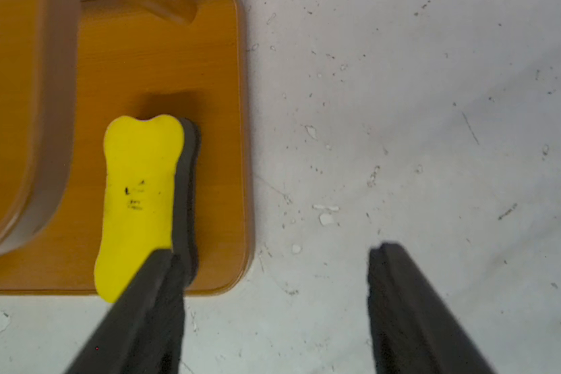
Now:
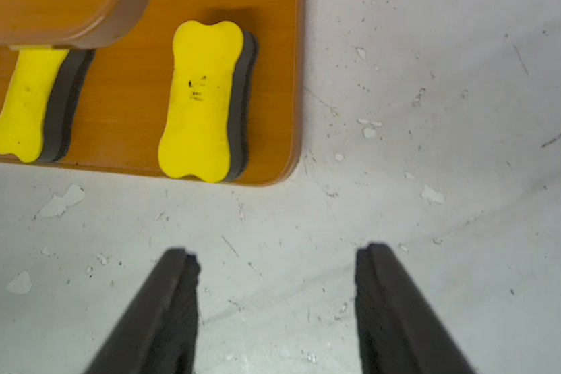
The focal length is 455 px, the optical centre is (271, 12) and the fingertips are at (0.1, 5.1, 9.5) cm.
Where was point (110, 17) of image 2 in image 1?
[15, 224]
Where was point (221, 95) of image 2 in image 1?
[163, 201]
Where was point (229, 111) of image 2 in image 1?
[173, 218]
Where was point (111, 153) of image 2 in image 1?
[38, 271]
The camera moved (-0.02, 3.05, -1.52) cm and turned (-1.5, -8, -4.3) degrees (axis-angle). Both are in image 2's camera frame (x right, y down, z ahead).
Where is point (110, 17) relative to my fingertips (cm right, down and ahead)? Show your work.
Match in image 1: (15, 224)
Lens distortion: small
Corrected for the turn = (15, 224) rotated by (1.5, 8, 4.3) degrees = (82, 180)
Parallax in y = 180 - 17 = 163 px
Pixels from centre = 180 - 12 = 168 px
Depth = (focal length · move down - pixels from centre · move ahead) / parallax = (455 · 3.05 - 168 · (-1.52)) / 163 = (1387.75 - (-255.36)) / 163 = 1643.11 / 163 = 10.1 cm
Right of the camera = (x - centre x) · depth / focal length = (110 - 271) · 10.1 / 455 = -3.6 cm
Down from the camera = (y - centre y) · depth / focal length = (17 - 12) · 10.1 / 455 = 0.1 cm
Offset = (right, down, depth) - fingertips = (-3.6, 0.1, 10.1) - (0.1, 5.1, 9.5) = (-3.7, -5.0, 0.6) cm
Between the fingers? no
